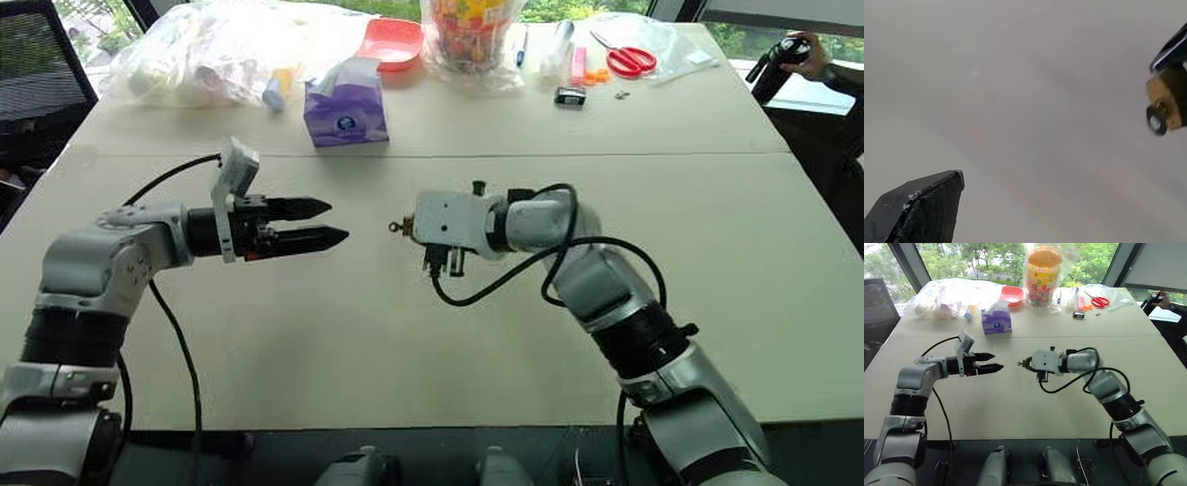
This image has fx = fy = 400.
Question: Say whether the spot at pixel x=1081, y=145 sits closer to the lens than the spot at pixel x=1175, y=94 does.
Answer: no

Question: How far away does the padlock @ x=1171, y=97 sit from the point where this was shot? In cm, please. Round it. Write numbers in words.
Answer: fifteen centimetres

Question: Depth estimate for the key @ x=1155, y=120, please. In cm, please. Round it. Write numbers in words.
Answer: sixteen centimetres

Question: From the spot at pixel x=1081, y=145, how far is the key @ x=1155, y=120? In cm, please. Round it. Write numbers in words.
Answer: four centimetres

